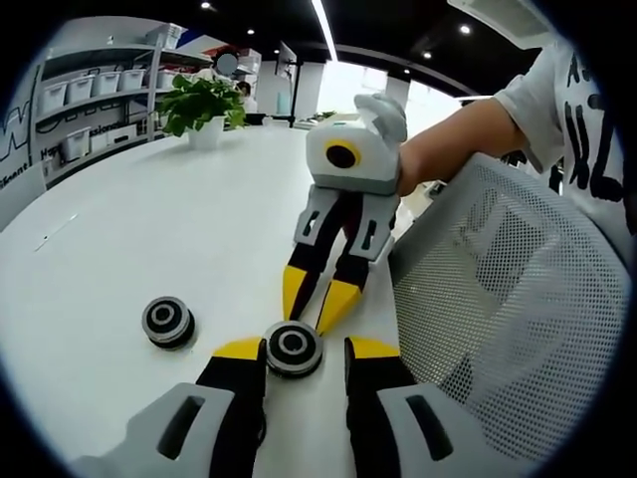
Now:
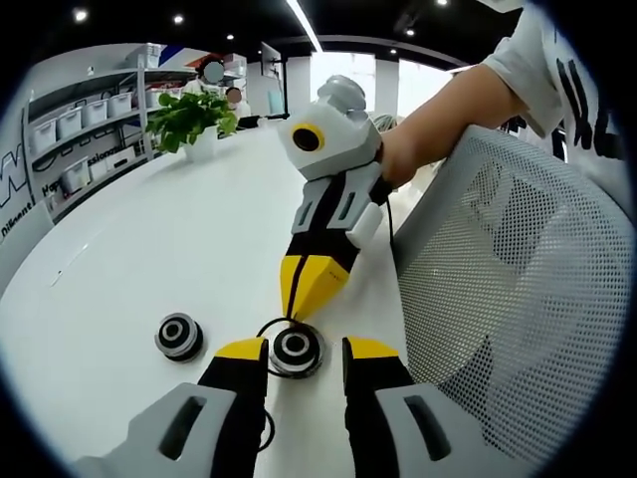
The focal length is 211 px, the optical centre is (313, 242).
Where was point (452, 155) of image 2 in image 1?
[455, 179]
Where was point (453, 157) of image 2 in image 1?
[457, 181]
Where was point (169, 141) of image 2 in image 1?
[175, 124]
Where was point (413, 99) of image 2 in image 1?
[421, 120]
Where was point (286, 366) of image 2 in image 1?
[281, 365]
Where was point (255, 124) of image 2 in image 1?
[260, 122]
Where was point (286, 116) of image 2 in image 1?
[291, 118]
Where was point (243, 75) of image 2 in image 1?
[255, 71]
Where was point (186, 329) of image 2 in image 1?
[178, 314]
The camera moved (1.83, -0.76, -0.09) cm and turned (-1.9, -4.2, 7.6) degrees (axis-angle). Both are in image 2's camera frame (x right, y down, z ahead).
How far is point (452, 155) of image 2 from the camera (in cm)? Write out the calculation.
In image 1: (455, 179)
Lens distortion: too large to triangulate
Depth ≈ 19.8 cm
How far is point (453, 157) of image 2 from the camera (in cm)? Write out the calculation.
In image 1: (457, 181)
Lens distortion: too large to triangulate
Depth ≈ 19.6 cm
